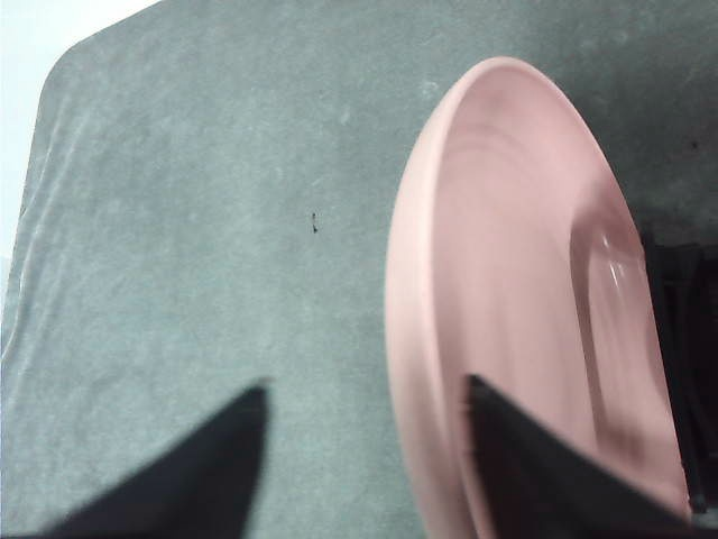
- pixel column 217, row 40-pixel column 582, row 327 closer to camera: pixel column 582, row 327
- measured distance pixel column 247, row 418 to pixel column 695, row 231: 0.256 m
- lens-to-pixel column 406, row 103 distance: 0.367 m
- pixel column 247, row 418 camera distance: 0.102 m
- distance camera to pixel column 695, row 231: 0.263 m
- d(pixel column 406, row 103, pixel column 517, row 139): 0.203 m
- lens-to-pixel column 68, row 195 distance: 0.523 m
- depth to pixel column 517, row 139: 0.180 m
